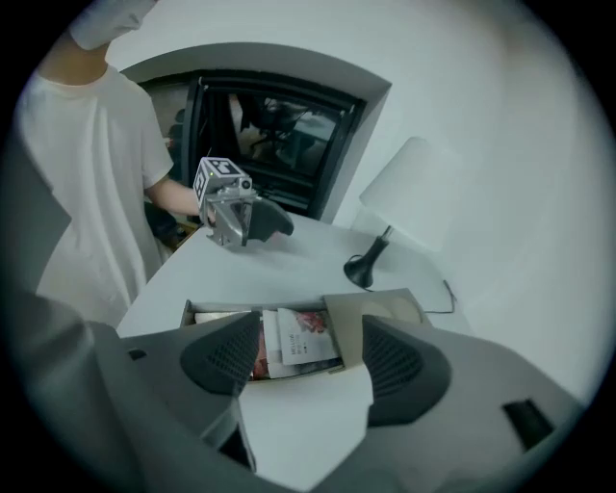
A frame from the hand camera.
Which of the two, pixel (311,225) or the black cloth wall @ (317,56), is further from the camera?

no black cloth wall in view

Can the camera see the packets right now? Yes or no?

yes

